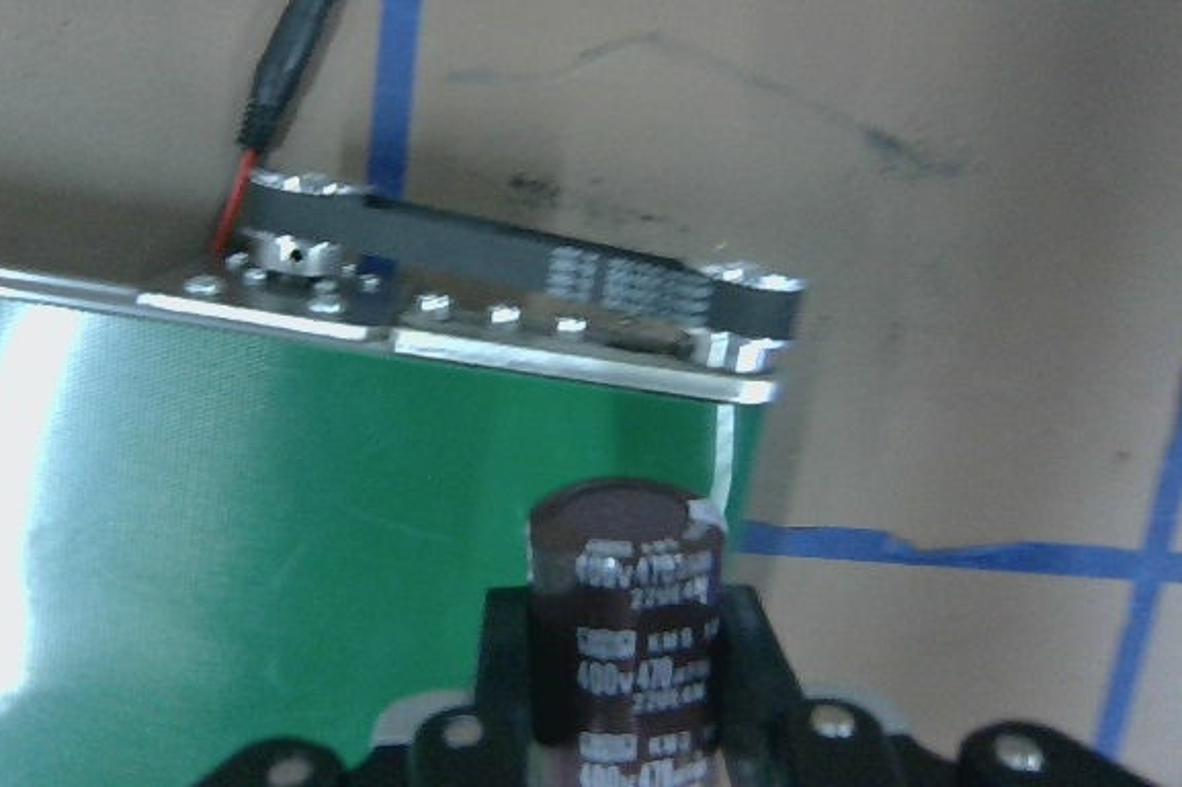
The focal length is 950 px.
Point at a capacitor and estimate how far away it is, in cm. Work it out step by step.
Pixel: (627, 552)
Endpoints: (529, 633), (718, 633)
Size in pixels = 718 − 529 = 189 px
Physical size ≈ 2.7 cm
Depth = focal length × physical size ÷ size in pixels = 950 × 2.7 ÷ 189 = 13.6 cm
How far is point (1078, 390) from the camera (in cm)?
26.8
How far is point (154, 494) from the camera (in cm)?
19.1
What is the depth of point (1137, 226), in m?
0.260
